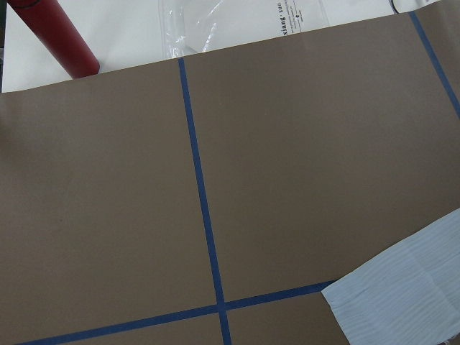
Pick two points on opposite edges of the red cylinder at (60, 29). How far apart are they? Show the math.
Physical span ~ 6.2 cm
Edge pixels: (43, 44), (71, 21)
Apparent span = sqrt((71 - 43)**2 + (44 - 21)**2) = 36 px
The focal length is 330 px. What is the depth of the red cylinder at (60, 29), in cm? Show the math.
Depth = focal length * physical span / apparent span = 330 * 6.2 / 36 = 56.8 cm
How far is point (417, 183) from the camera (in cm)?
46.7
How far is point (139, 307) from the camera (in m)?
0.44
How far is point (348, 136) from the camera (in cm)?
49.9
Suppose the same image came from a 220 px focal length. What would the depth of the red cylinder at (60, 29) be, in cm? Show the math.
Depth = focal length * physical span / apparent span = 220 * 6.2 / 36 = 37.9 cm
